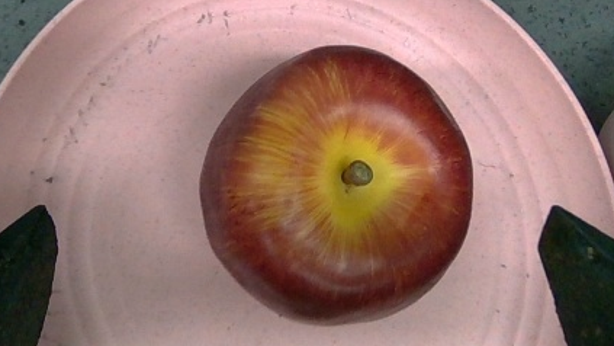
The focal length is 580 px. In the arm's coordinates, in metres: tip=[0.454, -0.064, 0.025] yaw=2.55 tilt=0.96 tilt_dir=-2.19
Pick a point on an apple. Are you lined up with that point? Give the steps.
Apple: at (336, 179)
Going straight down, the gripper lands at: (262, 282)
Error right in the image ≈ 0.018 m
Error up in the image ≈ 0.024 m
Image right, in the arm's axes = (cos(yaw), sin(yaw)) = (cos(2.55), sin(2.55)) = (-0.830, 0.558)
Image up, in the arm's axes = (-sin(yaw), cos(yaw)) = (-0.558, -0.830)
Move = error right × image right + error up × image up = 0.018 × (-0.830, 0.558) + 0.024 × (-0.558, -0.830) = (-0.028, -0.010) m
Goal = tip + move = (0.454, -0.064) + (-0.028, -0.010) = (0.426, -0.074) m
Distance to move = √((-0.028)² + (-0.010)²) = 0.030 m
Lined up (within 0.02 m)? 0.030 ≥ 0.02, so no
